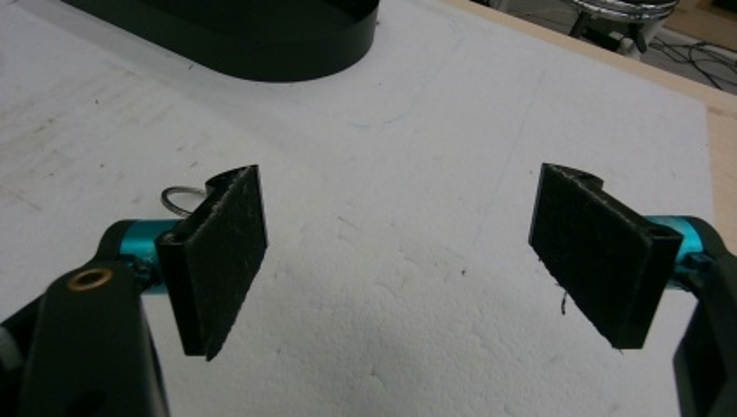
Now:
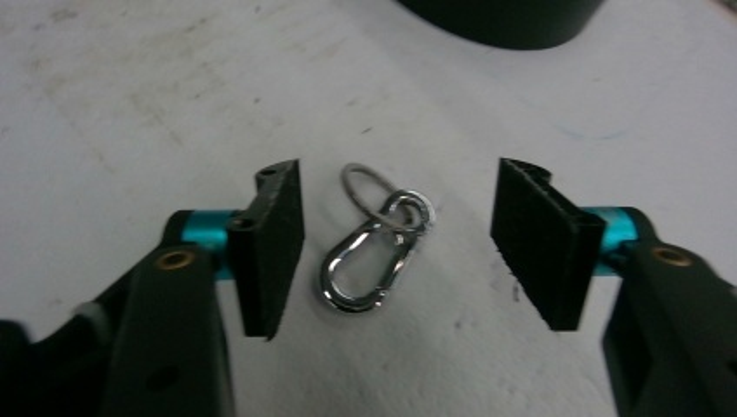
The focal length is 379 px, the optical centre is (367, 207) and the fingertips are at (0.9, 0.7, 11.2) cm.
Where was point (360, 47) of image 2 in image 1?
[185, 108]
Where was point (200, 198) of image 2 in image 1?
[60, 244]
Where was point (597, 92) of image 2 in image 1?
[381, 93]
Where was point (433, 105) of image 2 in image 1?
[246, 133]
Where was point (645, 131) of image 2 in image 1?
[421, 110]
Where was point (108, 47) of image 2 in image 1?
out of view
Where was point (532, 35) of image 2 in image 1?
[325, 66]
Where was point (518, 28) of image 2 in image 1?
[313, 64]
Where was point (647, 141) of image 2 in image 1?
[423, 117]
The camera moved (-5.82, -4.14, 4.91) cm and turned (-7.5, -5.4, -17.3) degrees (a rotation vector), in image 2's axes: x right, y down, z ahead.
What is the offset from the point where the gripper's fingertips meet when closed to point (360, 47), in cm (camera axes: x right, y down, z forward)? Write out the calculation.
In image 1: (185, 108)
Lens distortion: small
With the camera's turn undone = (185, 108) rotated by (7.5, 5.4, 17.3) degrees = (264, 12)
Shift in x = 264 - 360 = -96 px
Pixels from centre = 264 - 367 = -103 px
Depth = (focal length × move right - pixels from centre × move ahead) / shift = (379 × (-5.82) - (-103) × 4.91) / (-96) = (-2205.78 - (-505.73)) / (-96) = -1700.05 / (-96) = 17.7 cm
Right of the camera = (x - centre x) × depth / focal length = (360 - 367) × 17.7 / 379 = -0.3 cm
Down from the camera = (y - centre y) × depth / focal length = (47 - 207) × 17.7 / 379 = -7.5 cm
Offset = (right, down, depth) - fingertips = (-0.3, -7.5, 17.7) - (0.9, 0.7, 11.2) = (-1.2, -8.2, 6.5) cm
Between the fingers? no
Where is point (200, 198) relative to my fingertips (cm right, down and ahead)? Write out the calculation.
In image 1: (60, 244)
Lens distortion: small
With the camera's turn undone = (60, 244) rotated by (7.5, 5.4, 17.3) degrees = (122, 112)
Shift in y = 112 - 198 = -86 px
Pixels from centre = 112 - 207 = -95 px
Depth = (focal length × move down - pixels from centre × move ahead) / shift = (379 × (-4.14) - (-95) × 4.91) / (-86) = (-1569.06 - (-466.45)) / (-86) = -1102.61 / (-86) = 12.8 cm
Right of the camera = (x - centre x) × depth / focal length = (200 - 367) × 12.8 / 379 = -5.6 cm
Down from the camera = (y - centre y) × depth / focal length = (198 - 207) × 12.8 / 379 = -0.3 cm
Offset = (right, down, depth) - fingertips = (-5.6, -0.3, 12.8) - (0.9, 0.7, 11.2) = (-6.5, -1.0, 1.6) cm
Between the fingers? no
